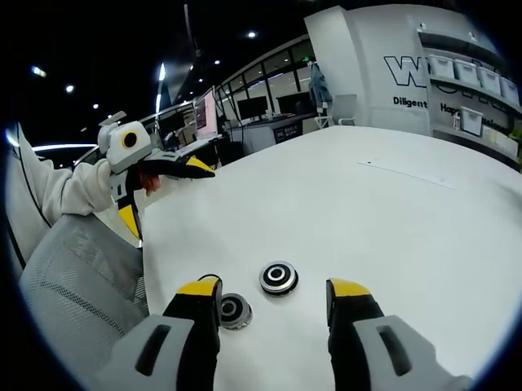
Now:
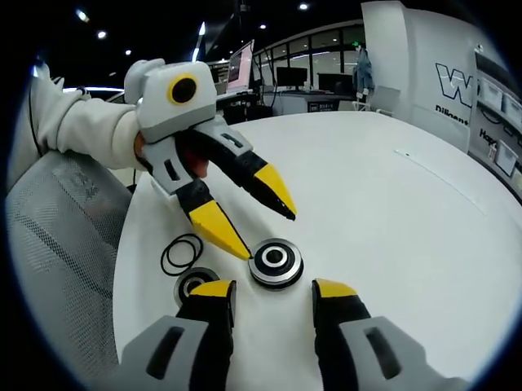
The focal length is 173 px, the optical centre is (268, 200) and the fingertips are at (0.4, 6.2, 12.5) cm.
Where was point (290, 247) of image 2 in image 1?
[286, 265]
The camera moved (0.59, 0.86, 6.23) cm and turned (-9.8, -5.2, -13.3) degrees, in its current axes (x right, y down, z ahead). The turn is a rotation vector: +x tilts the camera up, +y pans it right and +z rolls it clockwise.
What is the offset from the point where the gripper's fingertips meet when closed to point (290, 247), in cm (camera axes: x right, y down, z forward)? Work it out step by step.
In image 1: (286, 265)
Lens distortion: too large to triangulate
Depth ≈ 13.4 cm
Right of the camera = (x - centre x) * depth / focal length = (290 - 268) * 13.4 / 173 = 1.7 cm
Down from the camera = (y - centre y) * depth / focal length = (247 - 200) * 13.4 / 173 = 3.6 cm
From the fingertips = (right, down, depth) - fingertips = (1.7, 3.6, 13.4) - (0.4, 6.2, 12.5) = (1.3, -2.6, 0.9) cm
Between the fingers? no
